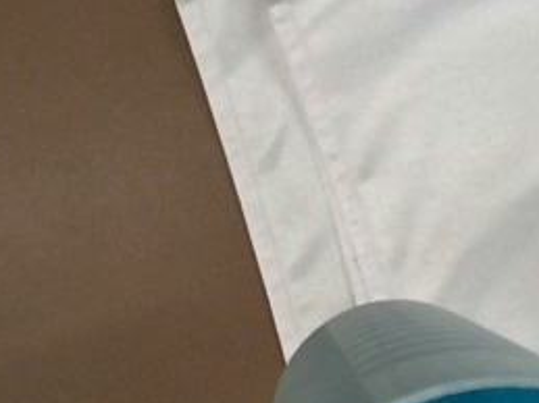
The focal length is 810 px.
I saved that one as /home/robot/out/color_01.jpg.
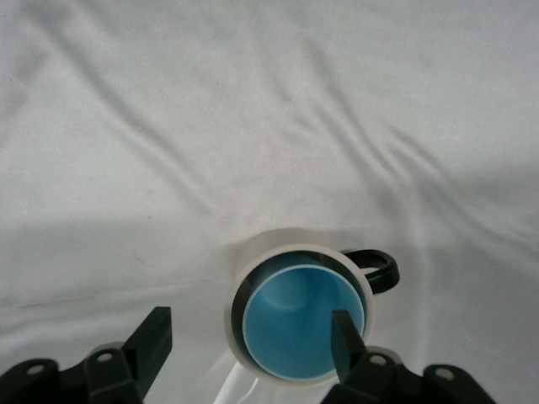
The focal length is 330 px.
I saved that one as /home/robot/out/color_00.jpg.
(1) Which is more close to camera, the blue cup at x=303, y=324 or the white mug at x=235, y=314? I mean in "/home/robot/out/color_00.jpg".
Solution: white mug
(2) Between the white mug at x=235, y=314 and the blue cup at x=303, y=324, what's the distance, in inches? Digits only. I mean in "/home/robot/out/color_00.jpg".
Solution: 3.0
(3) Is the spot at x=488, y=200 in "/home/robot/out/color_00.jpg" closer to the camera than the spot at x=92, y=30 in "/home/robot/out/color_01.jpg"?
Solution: yes
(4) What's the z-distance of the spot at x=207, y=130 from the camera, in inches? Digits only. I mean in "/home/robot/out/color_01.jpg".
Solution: 15.7
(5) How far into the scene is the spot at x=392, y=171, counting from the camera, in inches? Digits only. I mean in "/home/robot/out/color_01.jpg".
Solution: 15.1
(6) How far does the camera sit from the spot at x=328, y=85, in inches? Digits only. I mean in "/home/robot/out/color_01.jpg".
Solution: 15.1
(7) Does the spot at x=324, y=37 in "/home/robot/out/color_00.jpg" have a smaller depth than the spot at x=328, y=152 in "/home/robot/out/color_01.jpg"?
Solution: yes
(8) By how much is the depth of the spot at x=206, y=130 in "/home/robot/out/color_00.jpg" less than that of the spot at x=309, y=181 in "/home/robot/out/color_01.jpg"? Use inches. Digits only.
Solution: 4.7
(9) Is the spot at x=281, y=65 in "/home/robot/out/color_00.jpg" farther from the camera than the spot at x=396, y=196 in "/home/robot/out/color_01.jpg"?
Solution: no
